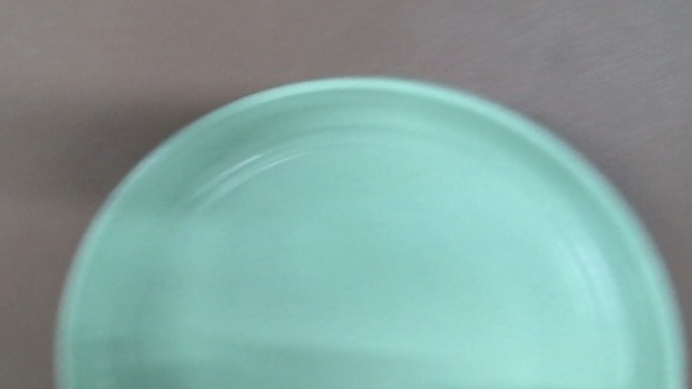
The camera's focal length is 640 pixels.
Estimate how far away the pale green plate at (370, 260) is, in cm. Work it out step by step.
Actual size ≈ 18.9 cm
Edges: (67, 284), (681, 340)
Size in the image = √((681 − 67)² + (340 − 284)²) = 617 px
Distance = focal length × actual size / size in the image = 640 × 18.9 / 617 = 19.6 cm
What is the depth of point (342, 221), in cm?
21.3
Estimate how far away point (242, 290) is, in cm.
22.2
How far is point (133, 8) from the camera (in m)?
0.209
